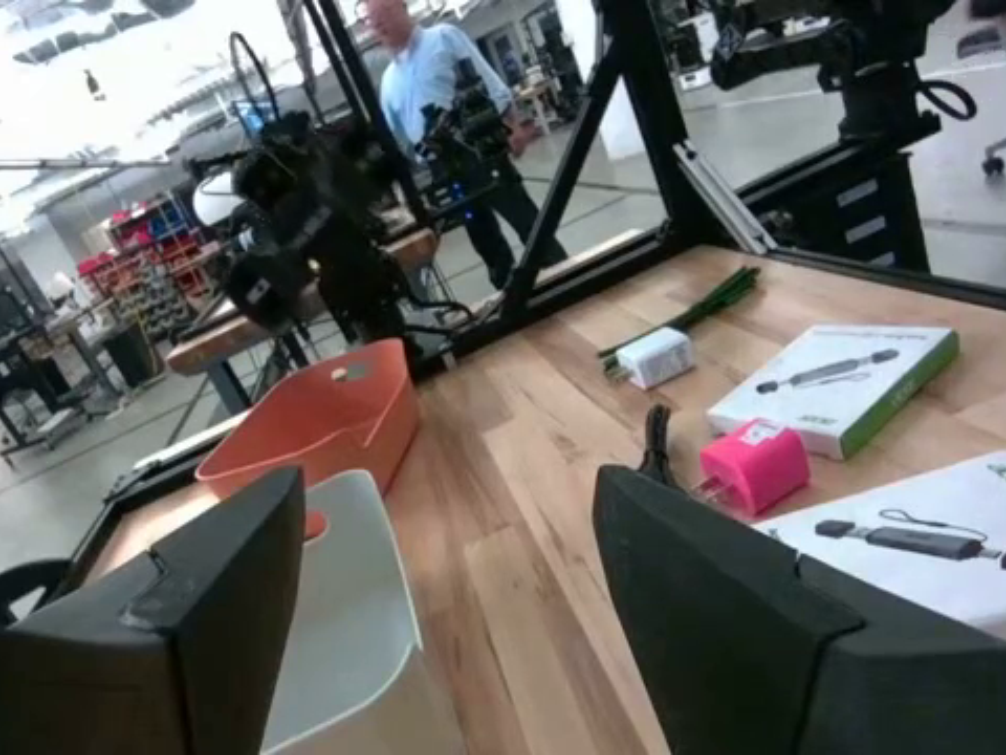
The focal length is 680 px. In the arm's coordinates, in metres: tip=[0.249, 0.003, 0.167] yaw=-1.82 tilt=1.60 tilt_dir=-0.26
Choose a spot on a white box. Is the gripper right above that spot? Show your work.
White box: at (992, 493)
Going straight down, the gripper lands: below the picture
Error right in the picture ≈ 0.179 m
Error up in the picture ≈ 0.155 m
Picture right, in the arm's axes = (cos(yaw), sin(yaw)) = (cos(-1.82), sin(-1.82)) = (-0.247, -0.969)
Picture up, in the arm's axes = (-sin(yaw), cos(yaw)) = (0.969, -0.247)
Move = error right × picture right + error up × picture up = 0.179 × (-0.247, -0.969) + 0.155 × (0.969, -0.247) = (0.106, -0.212) m
Goal = tip + move = (0.249, 0.003) + (0.106, -0.212) = (0.355, -0.209) m
Distance to move = √(0.106² + (-0.212)²) = 0.237 m
Lined up (within 0.02 m)? 0.237 ≥ 0.02, so no
